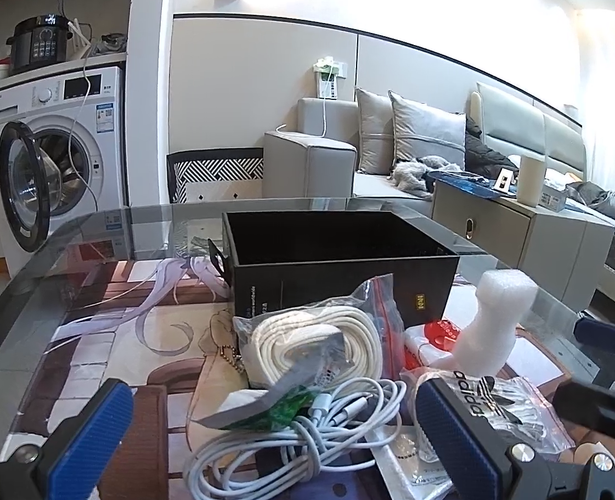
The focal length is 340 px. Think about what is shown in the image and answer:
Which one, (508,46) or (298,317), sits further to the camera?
(508,46)

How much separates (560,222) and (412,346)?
0.849 meters

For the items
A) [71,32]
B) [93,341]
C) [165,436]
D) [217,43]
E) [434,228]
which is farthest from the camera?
[217,43]

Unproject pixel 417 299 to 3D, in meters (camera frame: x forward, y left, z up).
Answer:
(0.253, -0.087, -0.038)

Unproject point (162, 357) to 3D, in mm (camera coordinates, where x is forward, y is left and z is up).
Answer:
(219, 105, -77)

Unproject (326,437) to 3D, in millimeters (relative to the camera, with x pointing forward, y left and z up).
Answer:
(143, -11, -88)

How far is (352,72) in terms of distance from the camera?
1.764 m

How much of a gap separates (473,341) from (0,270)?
1829 mm

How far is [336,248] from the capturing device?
0.344 metres

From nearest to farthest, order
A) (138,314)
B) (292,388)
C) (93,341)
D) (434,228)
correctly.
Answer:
(292,388) → (93,341) → (138,314) → (434,228)

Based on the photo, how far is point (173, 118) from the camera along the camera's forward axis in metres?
1.578

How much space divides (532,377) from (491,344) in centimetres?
9.7

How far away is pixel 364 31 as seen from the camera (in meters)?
1.711

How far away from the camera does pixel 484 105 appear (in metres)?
1.947

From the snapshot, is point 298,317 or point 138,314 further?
point 138,314

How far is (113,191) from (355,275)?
1192 mm

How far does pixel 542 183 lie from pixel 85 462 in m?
1.015

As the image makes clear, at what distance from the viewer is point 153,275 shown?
1.092 feet

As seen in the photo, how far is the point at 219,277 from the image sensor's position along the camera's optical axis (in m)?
0.339

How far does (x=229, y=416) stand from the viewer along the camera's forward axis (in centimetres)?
11.1

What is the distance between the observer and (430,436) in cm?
9.2

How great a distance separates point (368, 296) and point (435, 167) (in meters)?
1.494

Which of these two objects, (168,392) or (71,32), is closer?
(168,392)
